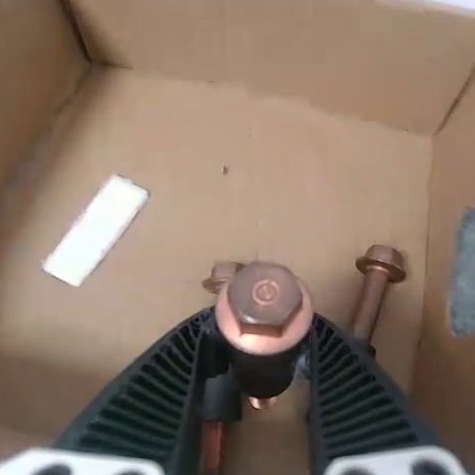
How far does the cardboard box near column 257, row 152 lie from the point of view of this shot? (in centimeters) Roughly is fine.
22 cm
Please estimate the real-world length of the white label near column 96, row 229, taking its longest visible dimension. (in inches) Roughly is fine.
2 in
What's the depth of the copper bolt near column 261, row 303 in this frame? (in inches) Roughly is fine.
4 in
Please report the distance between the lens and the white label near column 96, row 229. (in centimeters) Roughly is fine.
20 cm
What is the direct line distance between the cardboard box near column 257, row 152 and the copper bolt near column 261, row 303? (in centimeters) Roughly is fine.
13 cm
